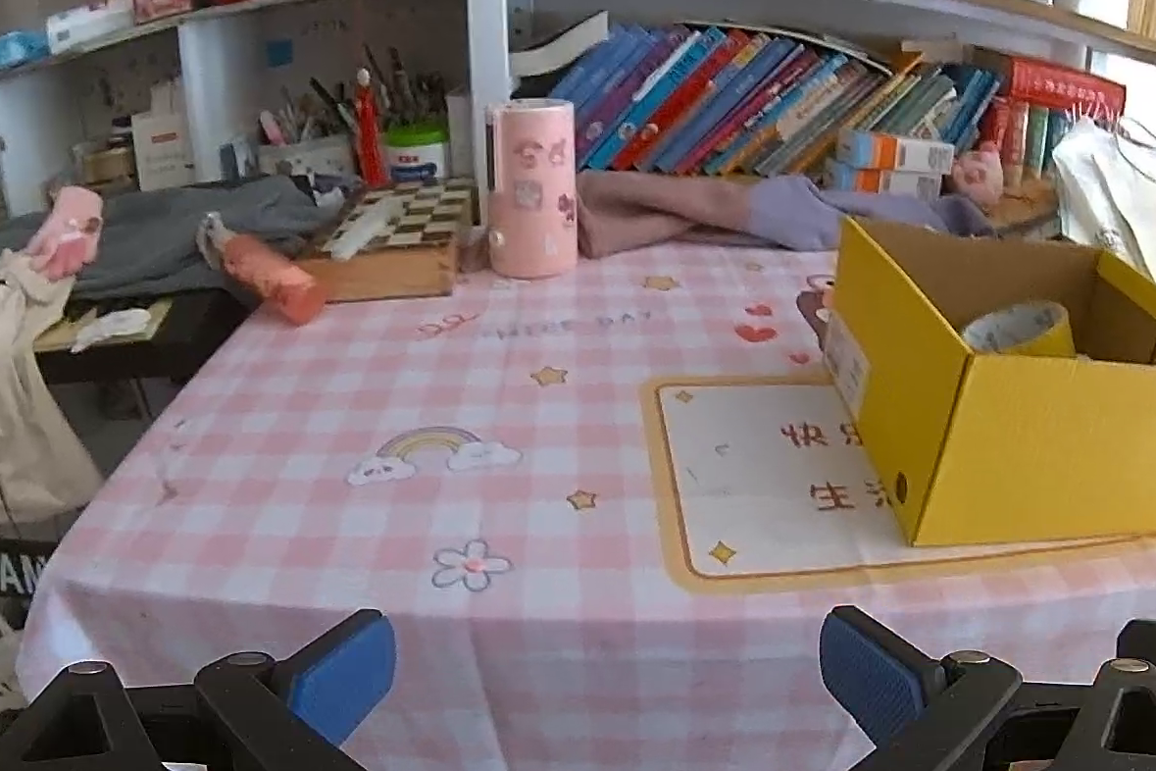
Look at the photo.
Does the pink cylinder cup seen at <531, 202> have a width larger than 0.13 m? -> No
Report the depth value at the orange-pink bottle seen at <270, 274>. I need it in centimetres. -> Roughly 58.0 cm
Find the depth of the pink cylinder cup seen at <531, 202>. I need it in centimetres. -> Roughly 63.4 cm
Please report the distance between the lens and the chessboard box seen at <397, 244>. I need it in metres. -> Roughly 0.627 m
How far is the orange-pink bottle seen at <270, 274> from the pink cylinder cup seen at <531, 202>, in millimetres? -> Roughly 243 mm
